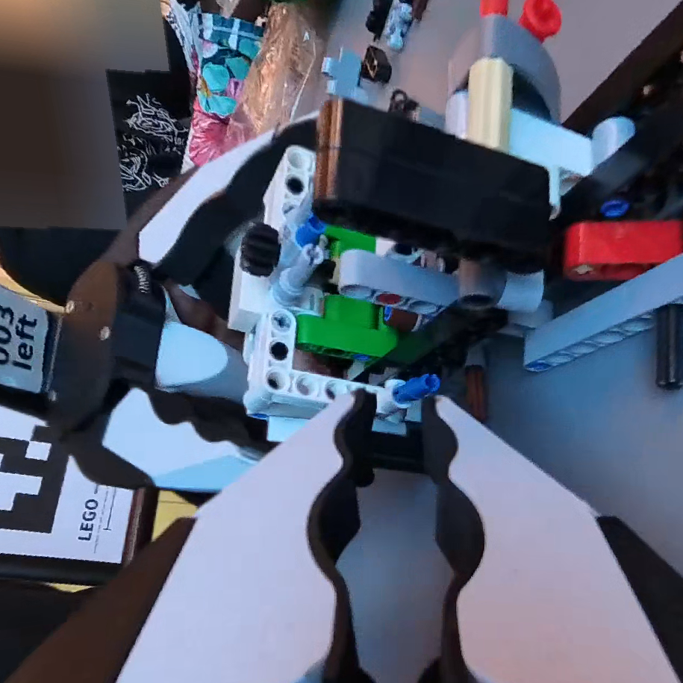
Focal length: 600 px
Prompt: does the point at (359, 622) sit closer to the lens than the point at (369, 287) does
1. Yes
2. No
Response: 2. No

Prompt: Which one is more distant from the lens: the point at (286, 117) or the point at (318, 481)?
1. the point at (286, 117)
2. the point at (318, 481)
Response: 1. the point at (286, 117)

Prompt: Who's farther from the camera here, the point at (518, 4) or the point at (101, 622)?
1. the point at (101, 622)
2. the point at (518, 4)
Response: 2. the point at (518, 4)

Prompt: The point at (369, 287) from the point at (518, 4), distance?
1. 0.240 m
2. 0.458 m
3. 0.126 m
4. 0.875 m
Response: 3. 0.126 m

Prompt: Where along the depth axis is the point at (176, 678), counting from the camera?
1. 0.133 m
2. 0.094 m
3. 0.066 m
Response: 3. 0.066 m

Prompt: The point at (101, 622) is how far from the point at (359, 622)?
1. 0.092 m
2. 0.182 m
Response: 2. 0.182 m

